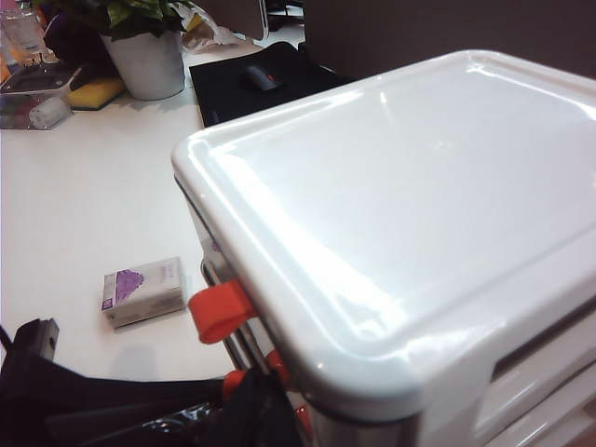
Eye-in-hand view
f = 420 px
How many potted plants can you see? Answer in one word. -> One
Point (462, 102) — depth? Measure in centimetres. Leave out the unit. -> 16.7
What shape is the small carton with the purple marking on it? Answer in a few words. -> A rectangular box
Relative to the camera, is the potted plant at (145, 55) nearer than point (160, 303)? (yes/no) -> no
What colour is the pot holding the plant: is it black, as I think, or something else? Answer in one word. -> White
